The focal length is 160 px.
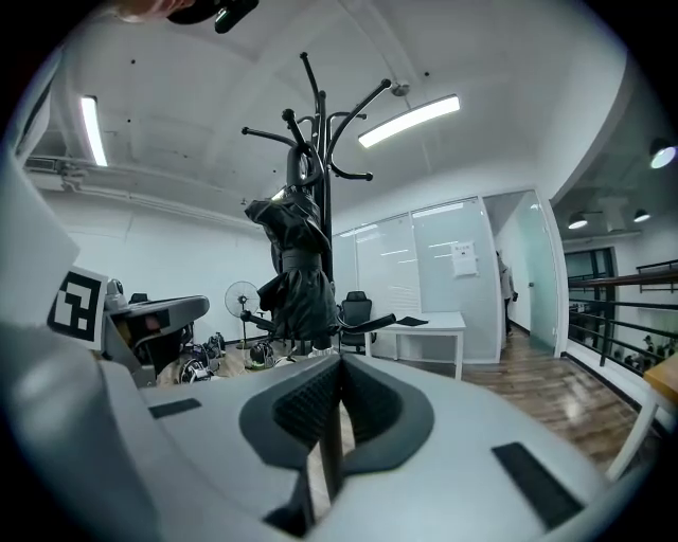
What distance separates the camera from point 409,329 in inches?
57.63

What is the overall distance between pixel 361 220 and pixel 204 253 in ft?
11.204

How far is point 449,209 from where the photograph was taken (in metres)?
2.137

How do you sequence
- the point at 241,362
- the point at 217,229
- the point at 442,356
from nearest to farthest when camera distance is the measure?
the point at 442,356, the point at 241,362, the point at 217,229

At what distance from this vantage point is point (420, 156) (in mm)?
2269

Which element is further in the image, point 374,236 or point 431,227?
point 374,236

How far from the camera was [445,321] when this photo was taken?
154.2cm

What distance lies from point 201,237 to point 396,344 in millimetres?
4426

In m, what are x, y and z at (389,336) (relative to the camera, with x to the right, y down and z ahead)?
(0.816, 1.083, 2.557)

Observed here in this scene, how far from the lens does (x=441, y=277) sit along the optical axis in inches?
85.54

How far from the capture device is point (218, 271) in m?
3.072

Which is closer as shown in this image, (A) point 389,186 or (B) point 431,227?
(B) point 431,227

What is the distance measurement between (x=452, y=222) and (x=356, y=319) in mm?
2218

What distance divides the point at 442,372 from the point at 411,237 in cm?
208.8

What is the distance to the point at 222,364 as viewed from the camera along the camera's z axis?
2.240m

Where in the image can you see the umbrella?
[297, 278]

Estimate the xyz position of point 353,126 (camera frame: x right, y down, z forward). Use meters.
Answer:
(0.195, -2.378, 2.066)

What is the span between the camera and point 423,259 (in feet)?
7.711
